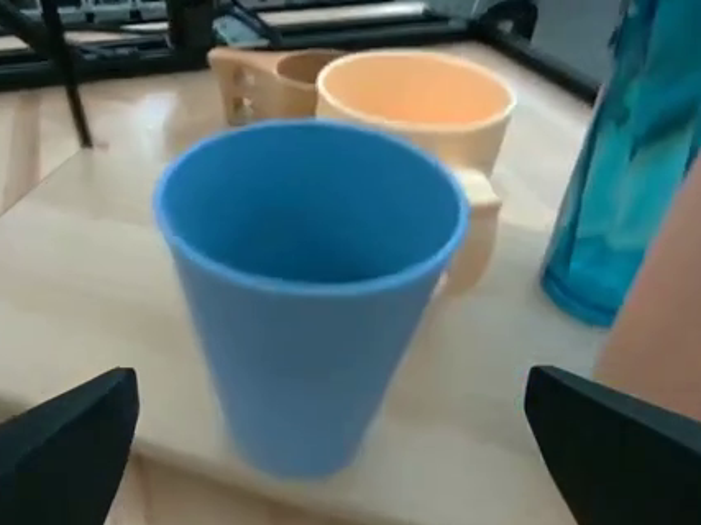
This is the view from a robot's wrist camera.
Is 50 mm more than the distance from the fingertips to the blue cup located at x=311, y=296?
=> yes
